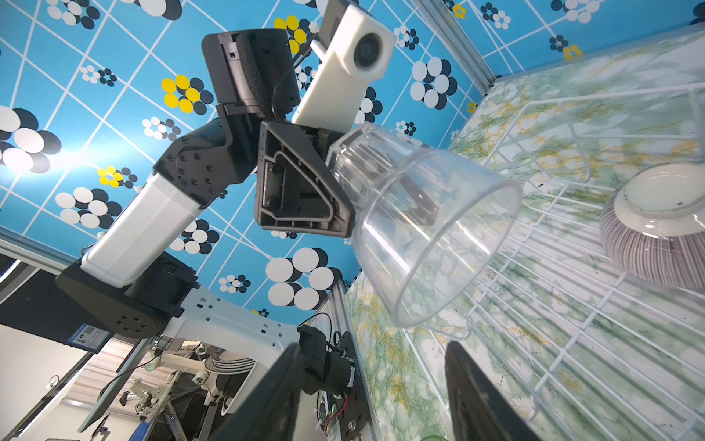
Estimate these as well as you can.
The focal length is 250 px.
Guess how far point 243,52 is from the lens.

19.3 cm

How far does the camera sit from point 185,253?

66.3 cm

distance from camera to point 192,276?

37.6 cm

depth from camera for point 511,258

36.6 cm

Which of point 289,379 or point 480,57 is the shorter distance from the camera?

point 289,379

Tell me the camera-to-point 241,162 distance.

24.4 cm

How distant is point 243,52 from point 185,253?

65.8 cm

